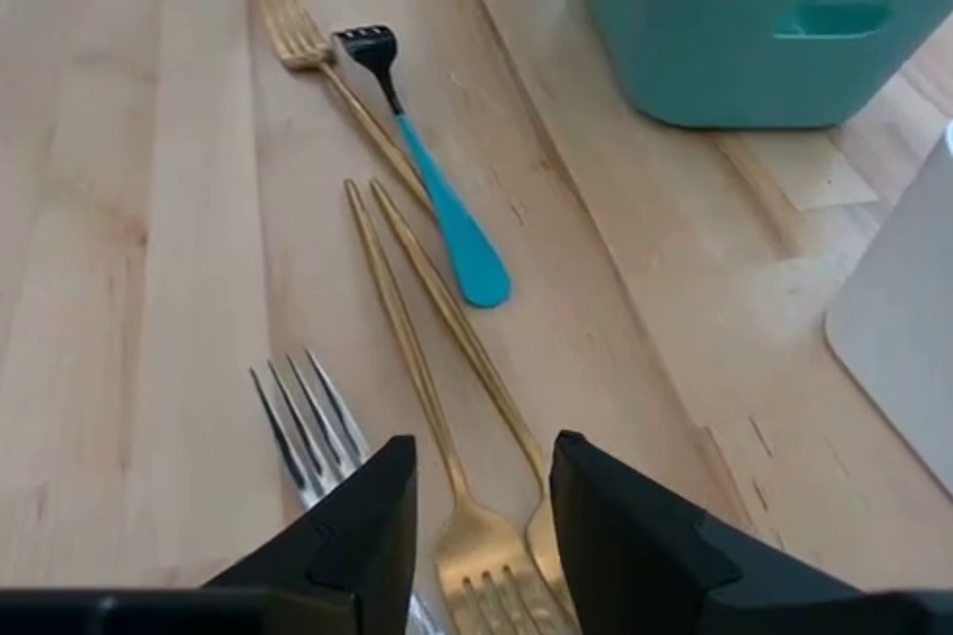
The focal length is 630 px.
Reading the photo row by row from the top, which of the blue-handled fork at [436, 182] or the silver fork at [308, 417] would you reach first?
the blue-handled fork

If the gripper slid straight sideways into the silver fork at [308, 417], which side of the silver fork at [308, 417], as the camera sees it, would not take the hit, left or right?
left

